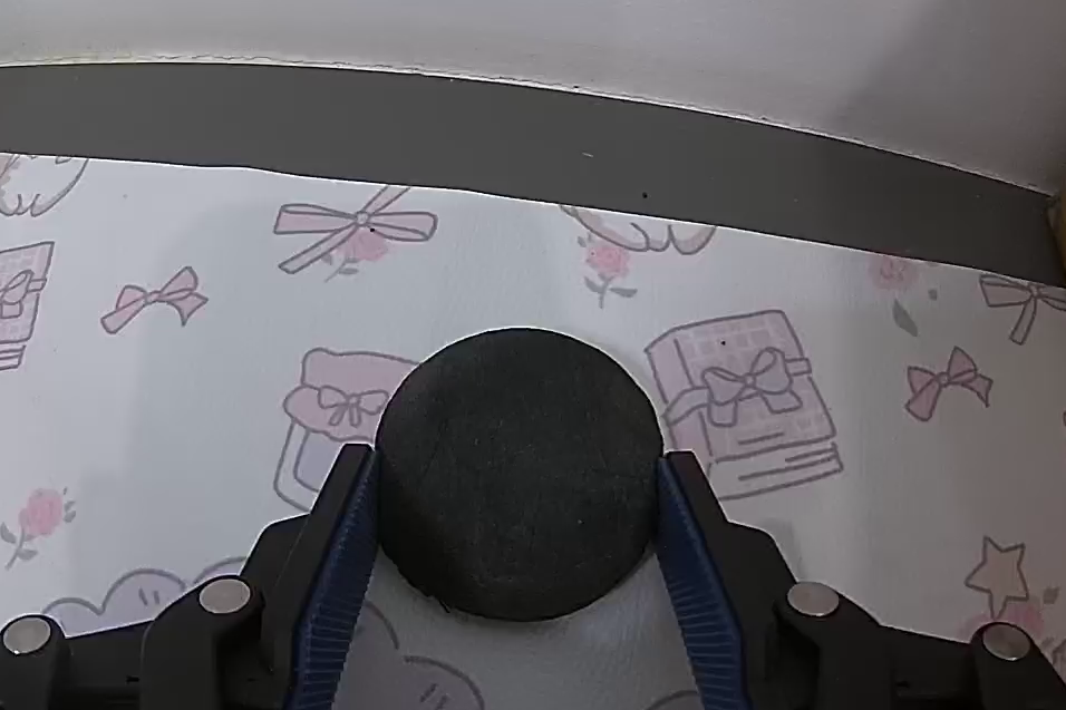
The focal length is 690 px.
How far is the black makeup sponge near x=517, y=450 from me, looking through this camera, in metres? It's about 0.108 m away.
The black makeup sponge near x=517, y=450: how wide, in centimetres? The black makeup sponge near x=517, y=450: about 4.6 cm.
